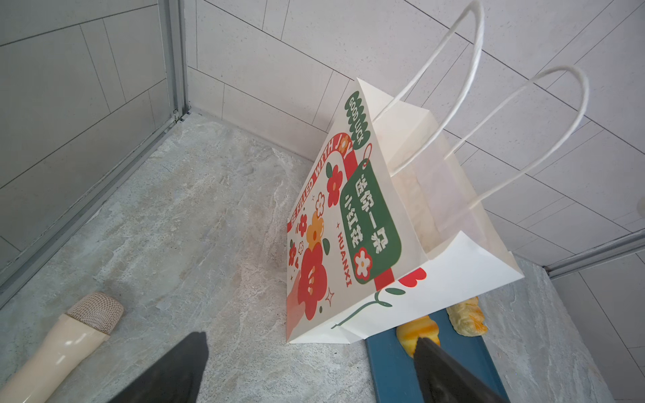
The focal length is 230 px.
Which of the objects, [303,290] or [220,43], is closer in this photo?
[303,290]

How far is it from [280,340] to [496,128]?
576mm

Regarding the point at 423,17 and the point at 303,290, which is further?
the point at 423,17

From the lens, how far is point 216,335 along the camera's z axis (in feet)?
0.994

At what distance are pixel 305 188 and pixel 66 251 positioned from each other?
1.068ft

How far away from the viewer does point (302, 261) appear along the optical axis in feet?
1.010

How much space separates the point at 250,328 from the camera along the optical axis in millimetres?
322

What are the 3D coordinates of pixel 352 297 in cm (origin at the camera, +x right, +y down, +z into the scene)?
(3.3, 6.2, 18.1)

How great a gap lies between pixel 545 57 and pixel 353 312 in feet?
1.707

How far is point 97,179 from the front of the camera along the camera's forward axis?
0.395 metres

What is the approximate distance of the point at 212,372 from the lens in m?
0.280

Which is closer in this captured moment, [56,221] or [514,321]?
[56,221]

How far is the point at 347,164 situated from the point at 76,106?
1.292ft

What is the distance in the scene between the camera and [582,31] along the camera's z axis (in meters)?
0.356

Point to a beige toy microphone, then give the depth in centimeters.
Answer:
[63, 342], 21.9 centimeters

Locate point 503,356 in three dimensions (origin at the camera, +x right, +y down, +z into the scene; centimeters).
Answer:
(39.7, 27.3, 46.6)

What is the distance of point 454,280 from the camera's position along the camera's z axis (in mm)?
167

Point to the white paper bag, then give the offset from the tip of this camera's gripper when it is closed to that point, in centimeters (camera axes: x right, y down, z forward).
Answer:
(384, 227), offset (5.2, -4.2, 6.4)

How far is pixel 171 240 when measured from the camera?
0.347 metres
